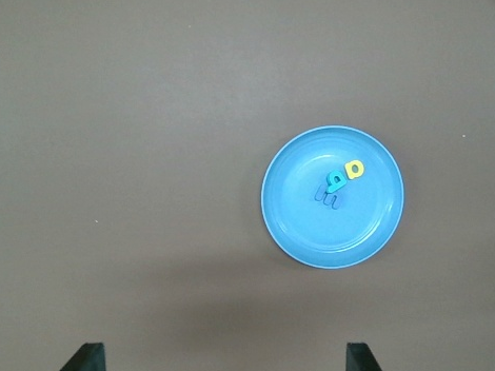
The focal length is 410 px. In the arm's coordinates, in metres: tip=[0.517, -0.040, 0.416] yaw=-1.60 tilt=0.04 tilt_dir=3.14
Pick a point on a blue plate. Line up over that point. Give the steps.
Blue plate: at (332, 230)
Spot straight below the gripper: (245, 204)
Gap right in the picture ≈ 0.122 m
Gap up in the picture ≈ -0.038 m
Picture right, in the arm's axes = (cos(yaw), sin(yaw)) = (cos(-1.60), sin(-1.60)) = (-0.029, -1.000)
Picture up, in the arm's axes = (-sin(yaw), cos(yaw)) = (1.000, -0.029)
Move = gap right · picture right + gap up · picture up = 0.122 · (-0.029, -1.000) + (-0.038) · (1.000, -0.029) = (-0.042, -0.121) m
Goal = tip + move = (0.517, -0.040) + (-0.042, -0.121) = (0.475, -0.161) m
Distance to move = √((-0.042)² + (-0.121)²) = 0.128 m
Lined up before the move (within 0.02 m)? 0.128 ≥ 0.02, so no
